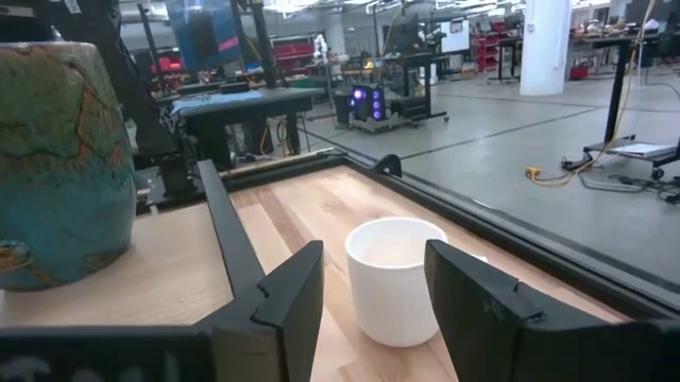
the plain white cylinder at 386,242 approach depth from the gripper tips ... 7.8 in
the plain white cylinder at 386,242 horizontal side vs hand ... Right
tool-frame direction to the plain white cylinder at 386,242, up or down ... Down
